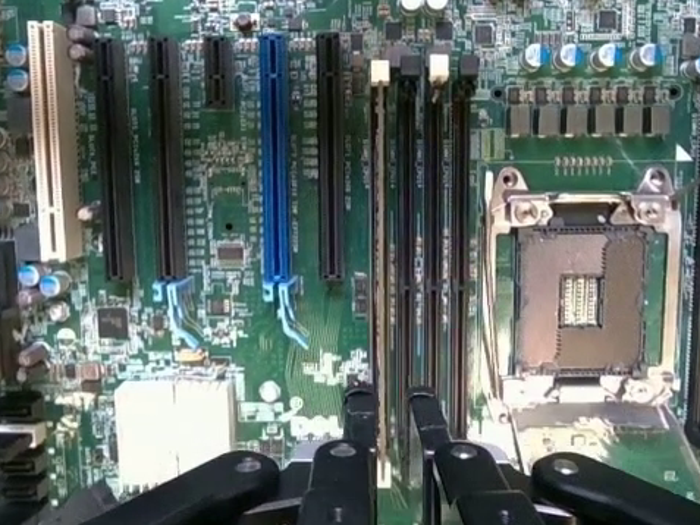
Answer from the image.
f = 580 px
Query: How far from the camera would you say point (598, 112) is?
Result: around 21.1 cm
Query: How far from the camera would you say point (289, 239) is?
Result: around 22.2 cm
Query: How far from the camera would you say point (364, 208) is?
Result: around 22.1 cm
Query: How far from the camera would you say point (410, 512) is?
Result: around 23.6 cm
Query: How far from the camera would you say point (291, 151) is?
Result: around 21.7 cm
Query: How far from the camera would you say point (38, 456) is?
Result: around 22.9 cm
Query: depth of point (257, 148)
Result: around 21.8 cm
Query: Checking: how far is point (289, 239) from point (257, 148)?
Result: around 3.7 cm
